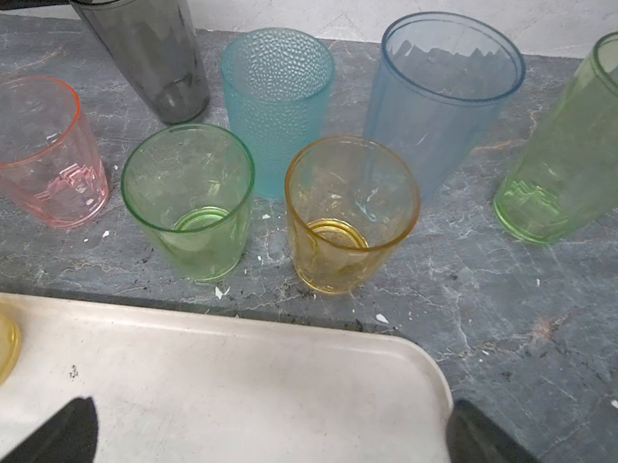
If someone said the pale blue tumbler @ column 412, row 115 is to the right of the smoky grey tumbler @ column 139, row 19 in this photo, would they be right? Return JSON.
Answer: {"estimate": "yes"}
If the pale blue tumbler @ column 412, row 115 slides right in the image, does the sideways gap between it and the smoky grey tumbler @ column 139, row 19 get smaller? Return JSON.
Answer: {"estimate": "no"}
